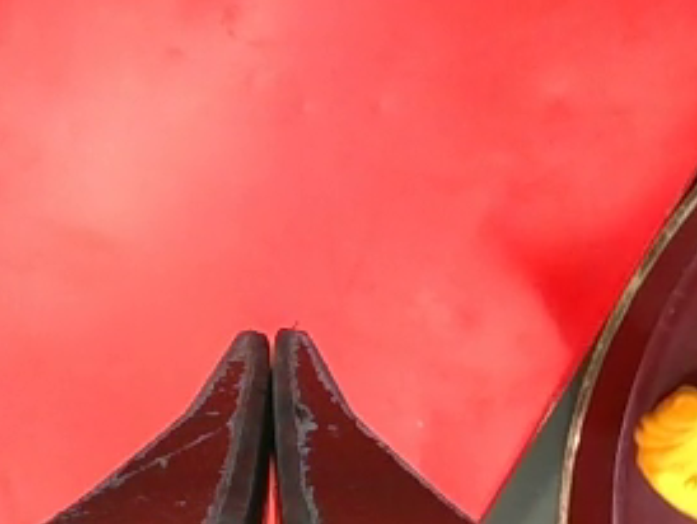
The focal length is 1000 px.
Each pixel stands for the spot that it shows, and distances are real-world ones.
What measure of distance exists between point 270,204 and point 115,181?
0.137 feet

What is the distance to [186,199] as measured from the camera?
0.768ft

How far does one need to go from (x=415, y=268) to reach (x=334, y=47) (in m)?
0.051

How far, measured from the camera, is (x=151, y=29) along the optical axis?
23.0 cm

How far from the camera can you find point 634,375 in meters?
0.261

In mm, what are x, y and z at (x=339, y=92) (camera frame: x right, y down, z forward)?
(-2, -37, 216)

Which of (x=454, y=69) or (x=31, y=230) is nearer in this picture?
(x=454, y=69)

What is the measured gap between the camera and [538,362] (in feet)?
0.687

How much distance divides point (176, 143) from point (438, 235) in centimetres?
6.6

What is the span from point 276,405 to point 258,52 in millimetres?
126

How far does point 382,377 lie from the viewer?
222mm

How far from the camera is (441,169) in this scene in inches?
8.31

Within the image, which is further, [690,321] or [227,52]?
[690,321]

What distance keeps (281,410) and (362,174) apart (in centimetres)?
11.2

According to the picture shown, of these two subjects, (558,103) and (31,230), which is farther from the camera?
(31,230)

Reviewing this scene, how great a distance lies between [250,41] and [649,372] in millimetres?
134

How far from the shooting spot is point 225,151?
228 millimetres

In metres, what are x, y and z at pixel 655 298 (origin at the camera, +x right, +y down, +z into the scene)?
(0.076, 0.009, 0.253)

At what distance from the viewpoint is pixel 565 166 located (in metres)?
0.201

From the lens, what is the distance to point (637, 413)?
0.869ft

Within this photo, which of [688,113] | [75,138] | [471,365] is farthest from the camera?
[75,138]

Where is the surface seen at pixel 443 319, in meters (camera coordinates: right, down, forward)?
(0.020, 0.012, 0.216)

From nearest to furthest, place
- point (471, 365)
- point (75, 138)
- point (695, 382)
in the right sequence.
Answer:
1. point (471, 365)
2. point (75, 138)
3. point (695, 382)
